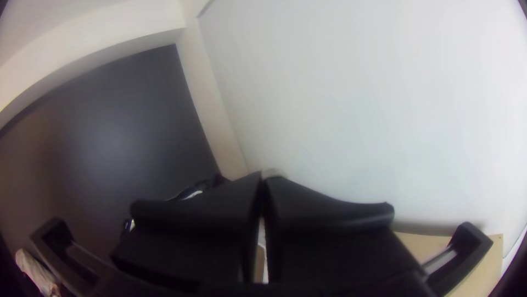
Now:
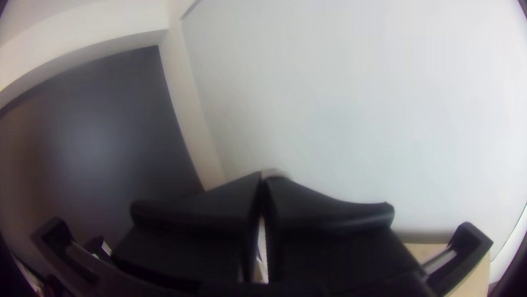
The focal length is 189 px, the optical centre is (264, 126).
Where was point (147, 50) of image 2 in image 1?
[165, 49]
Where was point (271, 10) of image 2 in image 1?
[287, 6]
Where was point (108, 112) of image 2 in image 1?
[129, 111]
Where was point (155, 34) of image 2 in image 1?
[172, 34]
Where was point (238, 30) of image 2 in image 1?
[256, 26]
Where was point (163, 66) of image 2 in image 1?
[182, 65]
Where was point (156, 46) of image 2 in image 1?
[173, 45]
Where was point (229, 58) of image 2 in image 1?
[248, 54]
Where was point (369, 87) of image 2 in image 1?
[387, 79]
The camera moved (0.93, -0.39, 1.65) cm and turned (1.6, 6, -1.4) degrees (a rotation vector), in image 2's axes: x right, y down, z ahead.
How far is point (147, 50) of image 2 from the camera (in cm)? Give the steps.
In image 1: (165, 49)
Lens distortion: too large to triangulate
Depth by eye ≈ 141.7 cm
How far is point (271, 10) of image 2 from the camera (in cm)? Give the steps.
In image 1: (287, 6)
Lens distortion: too large to triangulate
Depth by eye ≈ 64.1 cm
